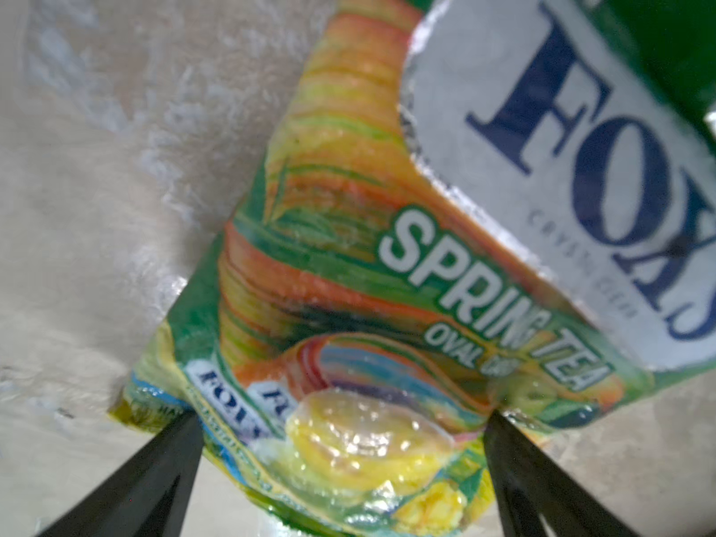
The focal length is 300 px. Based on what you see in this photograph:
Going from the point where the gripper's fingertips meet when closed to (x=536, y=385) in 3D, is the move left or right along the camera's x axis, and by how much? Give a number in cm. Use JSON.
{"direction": "right", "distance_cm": 5.0}

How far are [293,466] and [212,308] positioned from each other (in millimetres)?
45

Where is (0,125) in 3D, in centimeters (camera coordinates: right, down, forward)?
(-8.1, -3.0, 6.2)

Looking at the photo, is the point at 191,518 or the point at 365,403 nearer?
the point at 365,403

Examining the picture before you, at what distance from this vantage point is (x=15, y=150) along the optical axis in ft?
0.21

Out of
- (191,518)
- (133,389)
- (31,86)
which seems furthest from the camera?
(191,518)

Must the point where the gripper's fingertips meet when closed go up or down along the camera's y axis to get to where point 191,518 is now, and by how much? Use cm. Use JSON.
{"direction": "down", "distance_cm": 4.7}

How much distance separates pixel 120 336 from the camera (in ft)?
0.28

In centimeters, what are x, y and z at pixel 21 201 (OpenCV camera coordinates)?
(-8.3, -1.5, 6.8)

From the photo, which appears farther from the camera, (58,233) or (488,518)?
(488,518)

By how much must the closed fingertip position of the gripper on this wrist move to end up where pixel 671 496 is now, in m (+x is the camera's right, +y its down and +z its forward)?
(0.160, 0.056, 0.066)

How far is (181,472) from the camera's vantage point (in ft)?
0.25

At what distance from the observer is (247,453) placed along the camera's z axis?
8.0 cm

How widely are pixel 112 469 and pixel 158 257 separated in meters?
0.08

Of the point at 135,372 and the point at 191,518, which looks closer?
the point at 135,372

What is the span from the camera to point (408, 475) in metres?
0.08

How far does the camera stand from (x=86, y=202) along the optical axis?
0.231 feet

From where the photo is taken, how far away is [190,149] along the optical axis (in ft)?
0.23

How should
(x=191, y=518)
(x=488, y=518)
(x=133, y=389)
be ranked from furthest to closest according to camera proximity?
1. (x=488, y=518)
2. (x=191, y=518)
3. (x=133, y=389)

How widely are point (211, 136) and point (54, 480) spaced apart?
129 millimetres

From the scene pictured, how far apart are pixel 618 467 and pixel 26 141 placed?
23.8cm

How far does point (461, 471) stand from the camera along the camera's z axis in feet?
0.32

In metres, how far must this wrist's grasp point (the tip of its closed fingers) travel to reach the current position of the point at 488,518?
0.10

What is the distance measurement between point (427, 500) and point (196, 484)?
85mm

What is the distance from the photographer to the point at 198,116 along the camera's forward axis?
67 mm

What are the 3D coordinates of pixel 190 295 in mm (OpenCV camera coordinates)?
(-39, 6, 67)

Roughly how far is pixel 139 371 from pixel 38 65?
70mm
